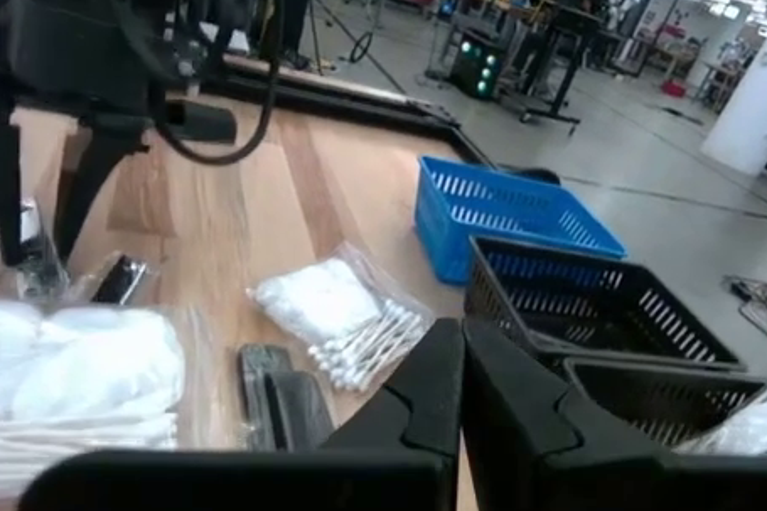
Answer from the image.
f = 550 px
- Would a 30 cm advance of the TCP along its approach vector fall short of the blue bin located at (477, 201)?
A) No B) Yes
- B
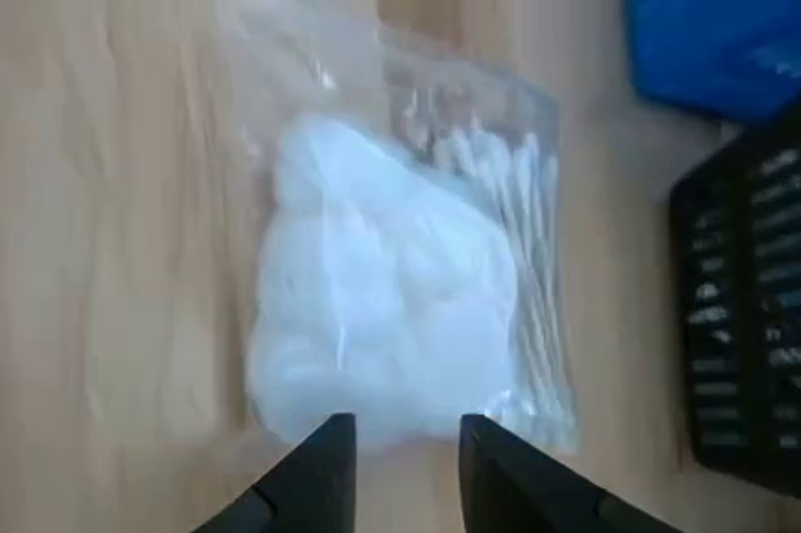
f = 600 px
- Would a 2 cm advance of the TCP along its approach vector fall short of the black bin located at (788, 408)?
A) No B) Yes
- B
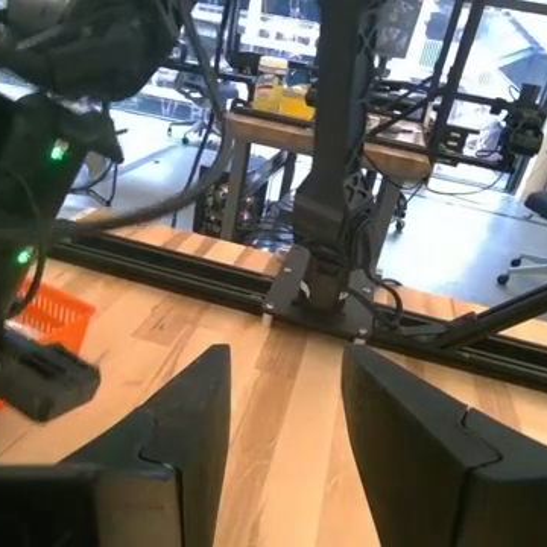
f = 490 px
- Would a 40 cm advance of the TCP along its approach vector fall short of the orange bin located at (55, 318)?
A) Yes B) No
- B
